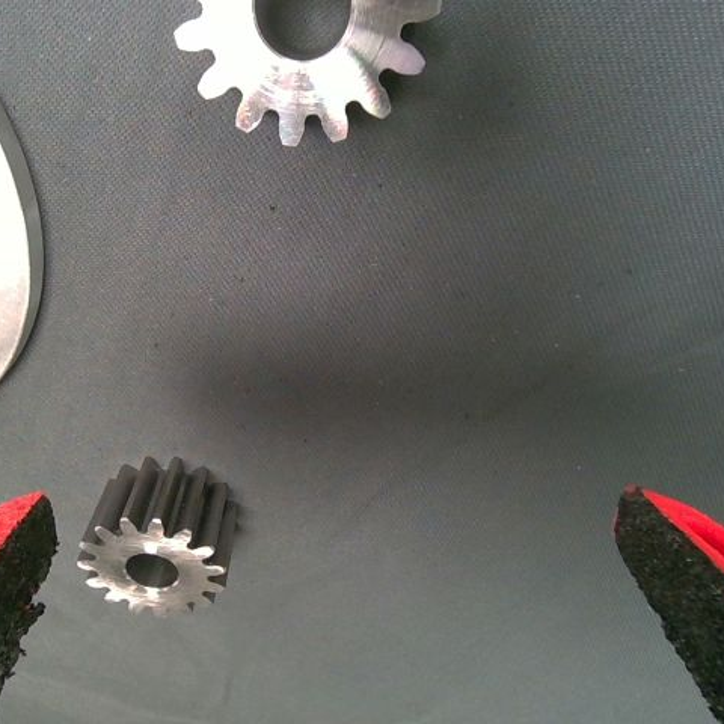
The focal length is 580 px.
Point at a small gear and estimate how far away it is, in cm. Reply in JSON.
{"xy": [160, 537], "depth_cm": 15.4}
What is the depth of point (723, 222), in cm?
12.5
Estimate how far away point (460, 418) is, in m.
0.157
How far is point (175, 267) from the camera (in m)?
0.139
